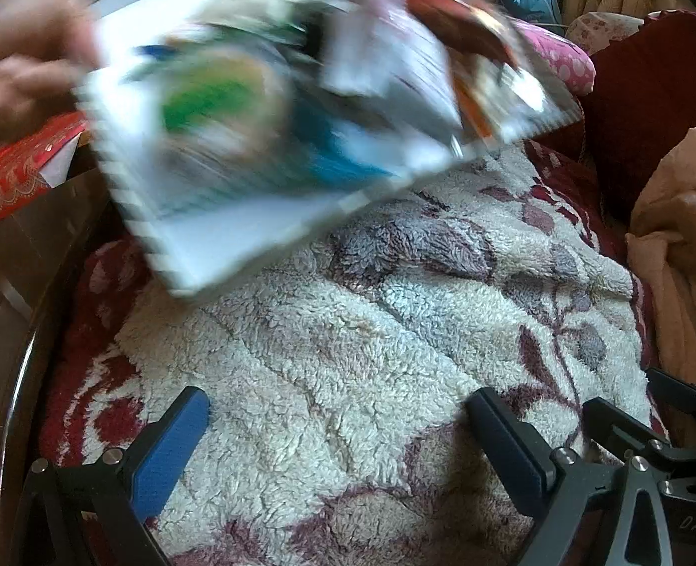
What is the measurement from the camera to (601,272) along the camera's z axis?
13.7 cm

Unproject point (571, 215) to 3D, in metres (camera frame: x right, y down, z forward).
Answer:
(0.201, -0.063, 0.217)

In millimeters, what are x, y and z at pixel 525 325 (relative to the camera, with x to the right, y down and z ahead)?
(82, 19, 124)

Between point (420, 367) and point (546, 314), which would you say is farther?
point (546, 314)

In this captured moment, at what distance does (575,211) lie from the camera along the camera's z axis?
0.742ft

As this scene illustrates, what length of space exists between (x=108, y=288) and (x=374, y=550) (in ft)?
0.56

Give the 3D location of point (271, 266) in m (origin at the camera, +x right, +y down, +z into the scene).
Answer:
(-0.032, -0.007, 0.125)

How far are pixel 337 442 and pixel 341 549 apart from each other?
0.04 m

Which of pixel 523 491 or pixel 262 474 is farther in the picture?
pixel 262 474

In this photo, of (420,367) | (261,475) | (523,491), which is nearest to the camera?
(523,491)

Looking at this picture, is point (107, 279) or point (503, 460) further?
point (107, 279)

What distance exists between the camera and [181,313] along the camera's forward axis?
0.12m

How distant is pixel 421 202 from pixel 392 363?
0.11 meters

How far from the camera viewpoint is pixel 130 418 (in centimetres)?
9.1

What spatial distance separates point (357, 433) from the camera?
9.2cm

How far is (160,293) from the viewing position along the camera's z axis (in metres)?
0.13

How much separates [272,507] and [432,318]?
0.09 meters

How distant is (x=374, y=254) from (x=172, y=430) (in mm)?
98

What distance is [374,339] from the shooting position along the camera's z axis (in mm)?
114

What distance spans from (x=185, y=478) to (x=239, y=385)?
0.04m

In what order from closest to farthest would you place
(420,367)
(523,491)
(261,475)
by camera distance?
1. (523,491)
2. (261,475)
3. (420,367)

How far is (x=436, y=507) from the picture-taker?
0.07m

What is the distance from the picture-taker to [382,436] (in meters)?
0.09
